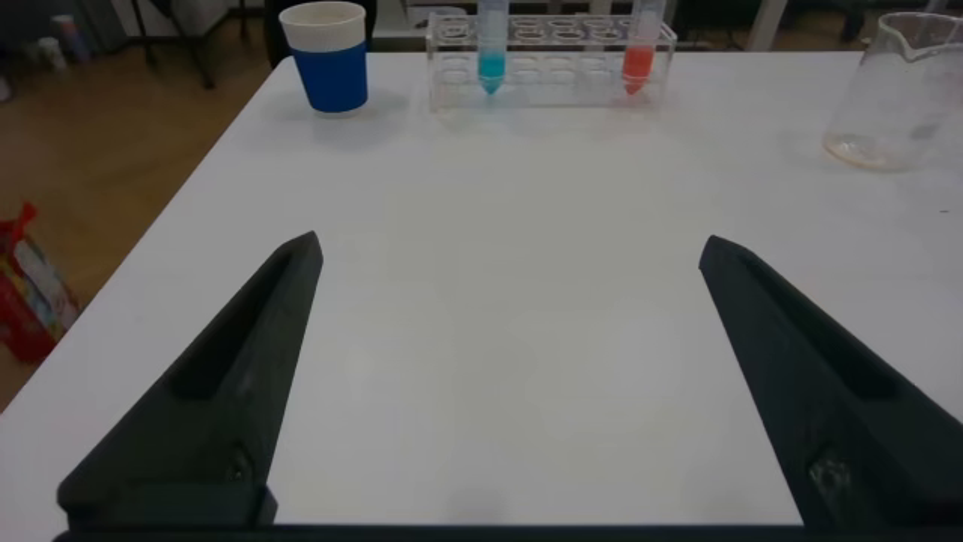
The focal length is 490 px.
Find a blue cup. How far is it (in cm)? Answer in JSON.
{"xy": [325, 45], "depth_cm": 43.4}
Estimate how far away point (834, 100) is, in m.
0.521
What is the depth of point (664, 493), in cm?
22.3
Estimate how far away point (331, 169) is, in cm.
42.1
